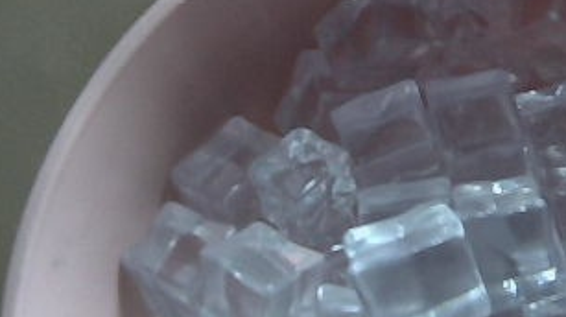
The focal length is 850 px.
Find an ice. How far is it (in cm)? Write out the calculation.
Pixel: (413, 270)
Endpoints: (361, 294), (470, 254)
Size in the image = √((470 − 361)² + (294 − 254)²) = 116 px
Real size ≈ 2.4 cm
Depth = focal length × real size ÷ size in the image = 850 × 2.4 ÷ 116 = 17.6 cm
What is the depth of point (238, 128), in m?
0.219
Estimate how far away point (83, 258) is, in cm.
18.7
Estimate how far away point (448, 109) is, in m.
0.207
